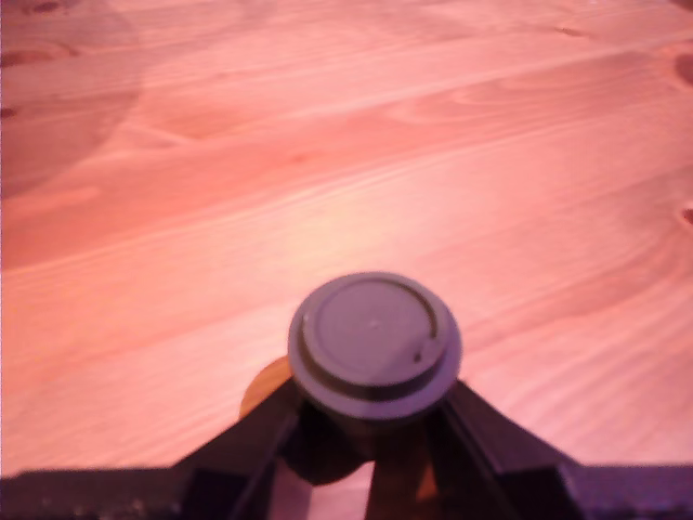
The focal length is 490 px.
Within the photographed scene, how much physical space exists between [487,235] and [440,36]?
166mm

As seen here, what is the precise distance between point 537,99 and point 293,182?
136 millimetres

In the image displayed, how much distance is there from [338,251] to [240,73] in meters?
0.13

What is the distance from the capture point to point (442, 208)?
0.608 ft

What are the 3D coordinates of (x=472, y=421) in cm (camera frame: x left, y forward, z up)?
(-2.4, 9.3, -3.1)

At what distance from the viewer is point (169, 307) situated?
0.15m

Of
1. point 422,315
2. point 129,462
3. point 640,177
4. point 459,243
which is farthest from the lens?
point 640,177

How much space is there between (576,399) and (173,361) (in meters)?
0.11

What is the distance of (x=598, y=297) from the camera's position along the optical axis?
0.16 metres

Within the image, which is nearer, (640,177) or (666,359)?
(666,359)

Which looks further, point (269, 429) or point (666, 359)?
point (666, 359)

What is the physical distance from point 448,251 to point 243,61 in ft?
0.52

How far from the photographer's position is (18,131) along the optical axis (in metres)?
0.20

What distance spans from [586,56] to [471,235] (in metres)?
0.17

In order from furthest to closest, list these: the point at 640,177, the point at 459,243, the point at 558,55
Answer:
the point at 558,55
the point at 640,177
the point at 459,243

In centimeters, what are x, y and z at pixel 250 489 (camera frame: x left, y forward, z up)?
(1.5, 7.6, -3.5)

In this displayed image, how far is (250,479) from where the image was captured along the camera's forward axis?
0.253ft

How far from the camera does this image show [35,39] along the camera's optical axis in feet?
0.86

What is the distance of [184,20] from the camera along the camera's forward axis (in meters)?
0.28

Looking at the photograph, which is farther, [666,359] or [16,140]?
[16,140]

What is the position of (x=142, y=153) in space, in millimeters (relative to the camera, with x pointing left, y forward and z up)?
(82, 199, 43)

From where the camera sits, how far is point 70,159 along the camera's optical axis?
194 millimetres

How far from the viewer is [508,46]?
28.4cm
